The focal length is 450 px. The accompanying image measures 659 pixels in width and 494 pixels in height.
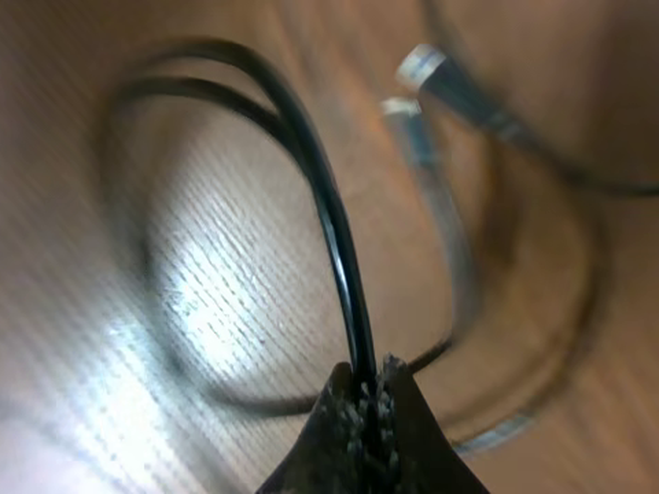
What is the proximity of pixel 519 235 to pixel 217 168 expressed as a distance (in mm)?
126

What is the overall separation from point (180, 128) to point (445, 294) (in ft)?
0.419

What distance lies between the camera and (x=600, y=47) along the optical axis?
0.164 metres

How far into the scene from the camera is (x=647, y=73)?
164 millimetres

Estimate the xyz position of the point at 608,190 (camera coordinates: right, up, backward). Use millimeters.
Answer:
(113, 23, -172)

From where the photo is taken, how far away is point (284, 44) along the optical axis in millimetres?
174

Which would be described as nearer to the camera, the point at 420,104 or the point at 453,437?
the point at 420,104

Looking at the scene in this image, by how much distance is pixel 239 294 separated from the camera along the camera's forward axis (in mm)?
192

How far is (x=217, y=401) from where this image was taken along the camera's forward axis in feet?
0.657

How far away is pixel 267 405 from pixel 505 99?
163 mm

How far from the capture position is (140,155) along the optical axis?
186mm

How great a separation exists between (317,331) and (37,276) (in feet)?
0.400

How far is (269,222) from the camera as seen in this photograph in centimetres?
18.6

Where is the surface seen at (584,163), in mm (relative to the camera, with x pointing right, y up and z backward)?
(102, 33, -172)

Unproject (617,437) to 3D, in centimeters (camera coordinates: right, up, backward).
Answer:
(12.8, -8.5, -18.8)

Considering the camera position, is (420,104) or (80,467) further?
(80,467)

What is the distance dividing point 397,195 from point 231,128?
72 millimetres

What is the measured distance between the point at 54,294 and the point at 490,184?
0.190 metres

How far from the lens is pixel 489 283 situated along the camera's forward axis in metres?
0.182

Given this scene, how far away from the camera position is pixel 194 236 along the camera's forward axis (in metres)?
0.189
